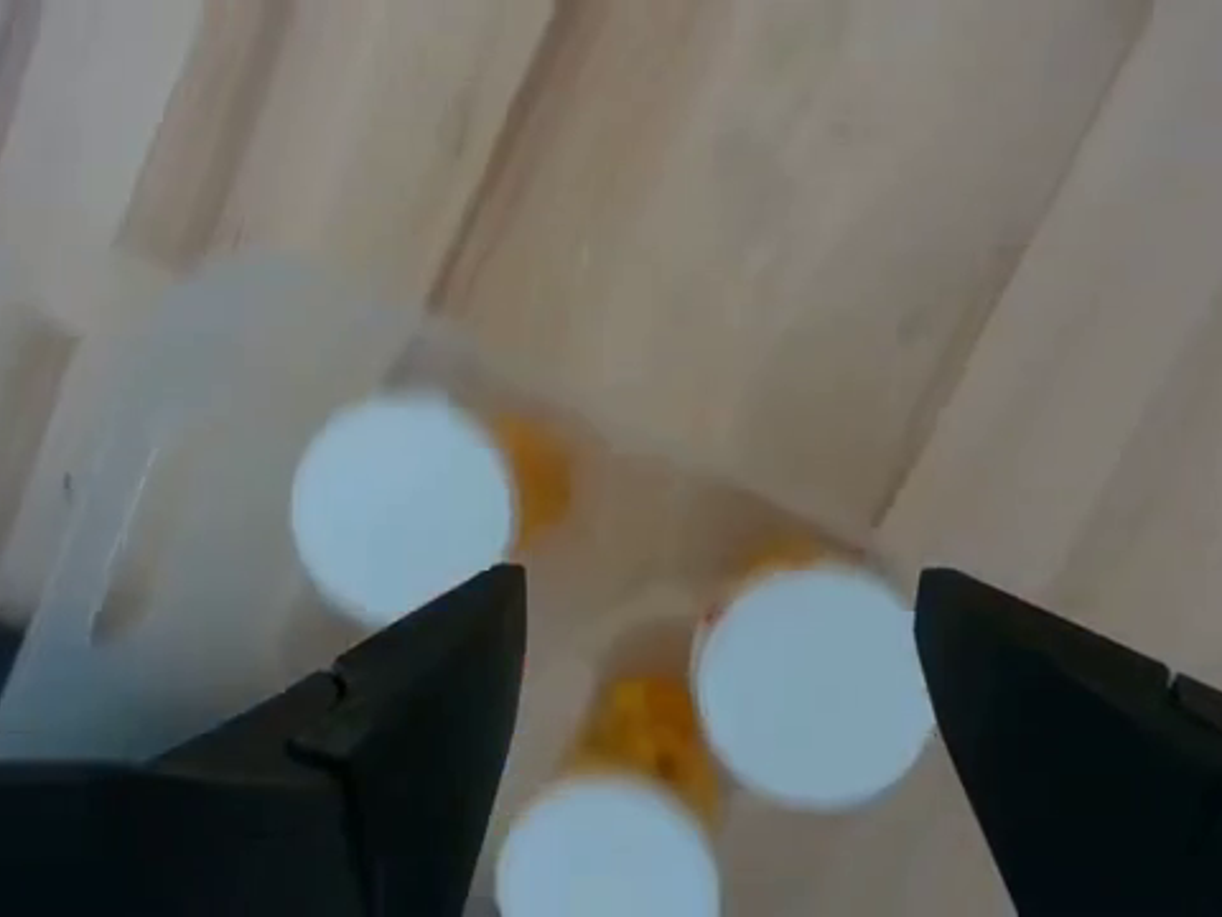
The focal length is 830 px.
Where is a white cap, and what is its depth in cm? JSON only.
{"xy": [813, 696], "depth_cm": 15.4}
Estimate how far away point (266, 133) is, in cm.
22.8
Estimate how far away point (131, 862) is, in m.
0.04
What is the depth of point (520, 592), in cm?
10.5
